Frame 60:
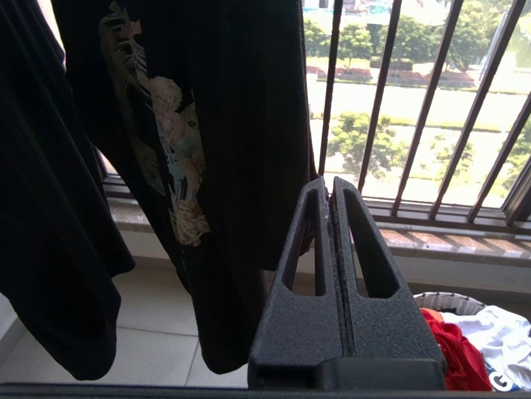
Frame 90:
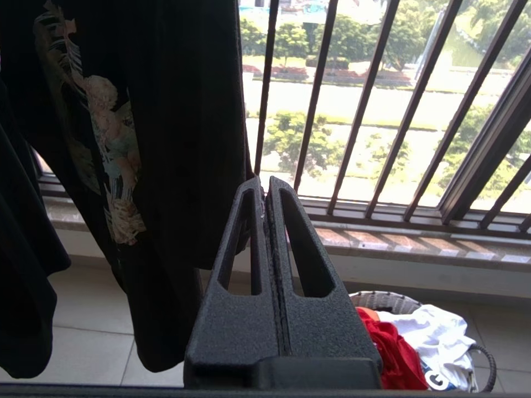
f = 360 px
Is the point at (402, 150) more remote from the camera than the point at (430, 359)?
yes
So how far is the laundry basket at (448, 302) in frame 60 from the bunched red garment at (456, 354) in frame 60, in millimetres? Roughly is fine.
246 mm
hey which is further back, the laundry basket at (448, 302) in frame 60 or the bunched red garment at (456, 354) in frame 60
the laundry basket
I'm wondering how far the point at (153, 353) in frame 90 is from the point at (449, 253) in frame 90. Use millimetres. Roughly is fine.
1004 mm
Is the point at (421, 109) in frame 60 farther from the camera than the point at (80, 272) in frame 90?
no
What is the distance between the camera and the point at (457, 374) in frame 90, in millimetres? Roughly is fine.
852 mm
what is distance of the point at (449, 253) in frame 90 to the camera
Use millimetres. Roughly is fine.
1222 mm
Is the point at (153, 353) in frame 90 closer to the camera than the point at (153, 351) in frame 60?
yes
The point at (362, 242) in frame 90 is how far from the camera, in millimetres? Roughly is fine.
1215 mm
